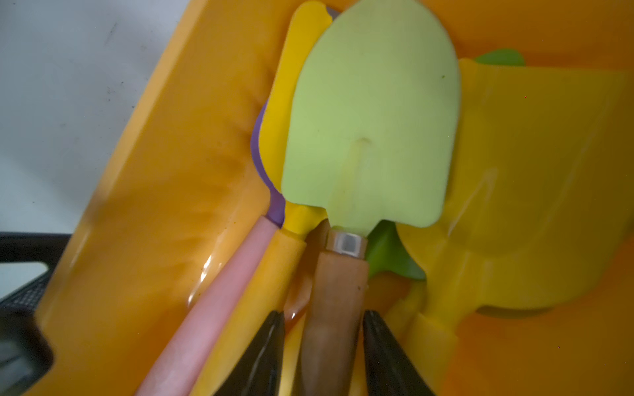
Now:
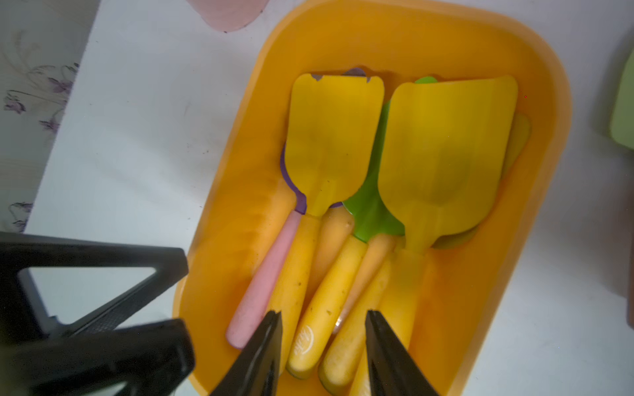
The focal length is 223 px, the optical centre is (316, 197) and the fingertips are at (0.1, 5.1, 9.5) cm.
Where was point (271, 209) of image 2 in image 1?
[231, 205]
